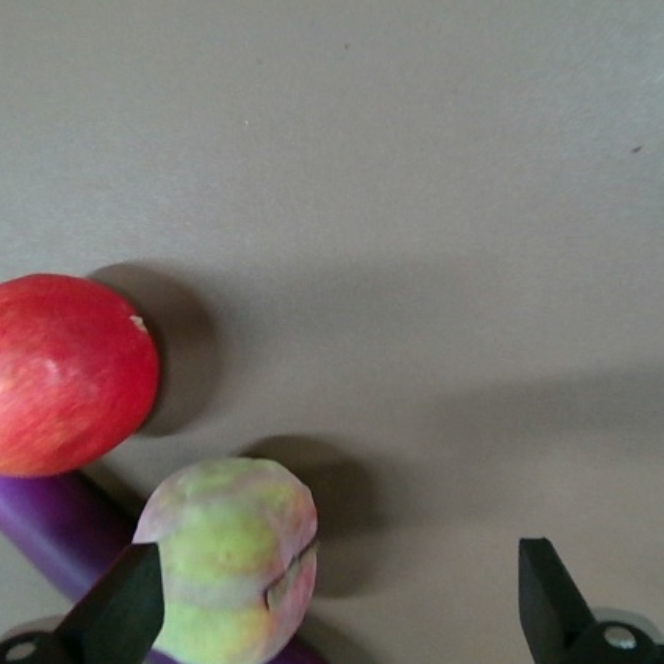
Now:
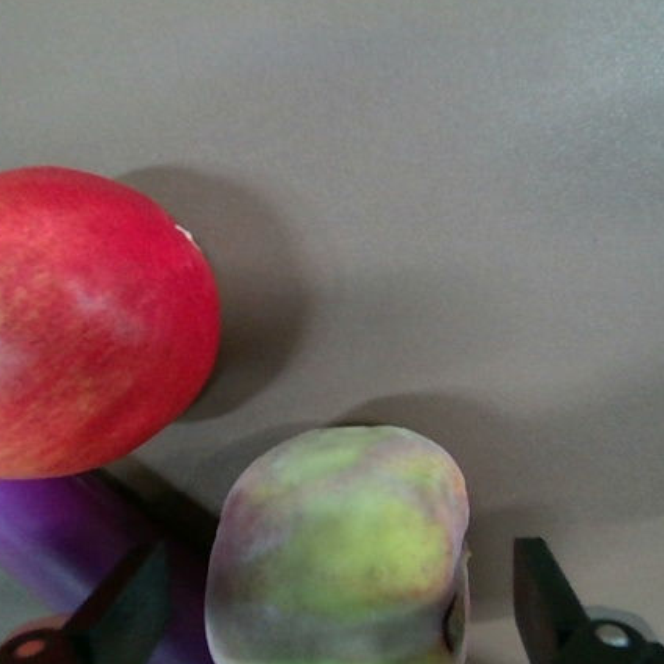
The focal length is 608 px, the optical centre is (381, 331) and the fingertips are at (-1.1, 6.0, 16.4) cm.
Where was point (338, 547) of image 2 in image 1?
[202, 539]
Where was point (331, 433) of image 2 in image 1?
[221, 462]
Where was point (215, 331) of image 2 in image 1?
[152, 387]
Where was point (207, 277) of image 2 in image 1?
[148, 353]
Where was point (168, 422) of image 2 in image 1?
[115, 445]
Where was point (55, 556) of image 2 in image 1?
[36, 526]
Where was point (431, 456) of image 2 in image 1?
[281, 484]
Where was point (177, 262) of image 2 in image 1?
[125, 347]
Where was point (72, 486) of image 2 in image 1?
[53, 481]
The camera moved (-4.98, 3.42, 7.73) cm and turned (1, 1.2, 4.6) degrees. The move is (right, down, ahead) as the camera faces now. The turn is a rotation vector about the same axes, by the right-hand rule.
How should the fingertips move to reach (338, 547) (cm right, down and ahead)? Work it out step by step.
In image 1: (202, 539)
Lens distortion: small
Corrected for the turn = (202, 539) rotated by (-1, -1.2, -4.6) degrees = (205, 567)
Shift in x = 205 - 338 = -133 px
Pixels from centre = 205 - 381 = -176 px
Depth = (focal length * move right - pixels from centre * move ahead) / shift = (608 * (-4.98) - (-176) * 7.73) / (-133) = (-3027.84 - (-1360.48)) / (-133) = -1667.36 / (-133) = 12.5 cm
Right of the camera = (x - centre x) * depth / focal length = (338 - 381) * 12.5 / 608 = -0.9 cm
Down from the camera = (y - centre y) * depth / focal length = (547 - 331) * 12.5 / 608 = 4.4 cm
From the fingertips = (right, down, depth) - fingertips = (-0.9, 4.4, 12.5) - (-1.1, 6.0, 16.4) = (0.2, -1.6, -3.9) cm
If I closed now, would that point be between the fingertips? no
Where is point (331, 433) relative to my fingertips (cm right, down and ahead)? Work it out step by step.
In image 1: (221, 462)
Lens distortion: small
Corrected for the turn = (221, 462) rotated by (-1, -1.2, -4.6) degrees = (218, 487)
Shift in x = 218 - 331 = -113 px
Pixels from centre = 218 - 381 = -163 px
Depth = (focal length * move right - pixels from centre * move ahead) / shift = (608 * (-4.98) - (-163) * 7.73) / (-113) = (-3027.84 - (-1259.99)) / (-113) = -1767.85 / (-113) = 15.6 cm
Right of the camera = (x - centre x) * depth / focal length = (331 - 381) * 15.6 / 608 = -1.3 cm
Down from the camera = (y - centre y) * depth / focal length = (433 - 331) * 15.6 / 608 = 2.6 cm
From the fingertips = (right, down, depth) - fingertips = (-1.3, 2.6, 15.6) - (-1.1, 6.0, 16.4) = (-0.2, -3.4, -0.8) cm
If I closed now, would that point be between the fingertips? no
